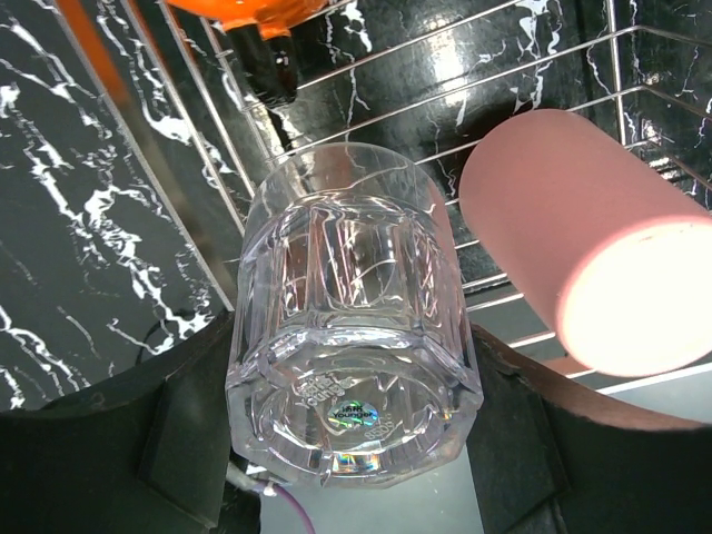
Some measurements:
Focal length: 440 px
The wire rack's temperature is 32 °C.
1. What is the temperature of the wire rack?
The wire rack's temperature is 32 °C.
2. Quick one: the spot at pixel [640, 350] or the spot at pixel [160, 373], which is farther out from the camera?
spot at pixel [640, 350]
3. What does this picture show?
A clear faceted cup sits between two dark gripper fingers, with a pink cup, a metal wire rack and a black marble-patterned surface around it.
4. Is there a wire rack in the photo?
Yes, there is a metal wire rack.
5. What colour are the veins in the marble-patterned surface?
The veins are white.
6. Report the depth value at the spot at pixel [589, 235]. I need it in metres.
0.136
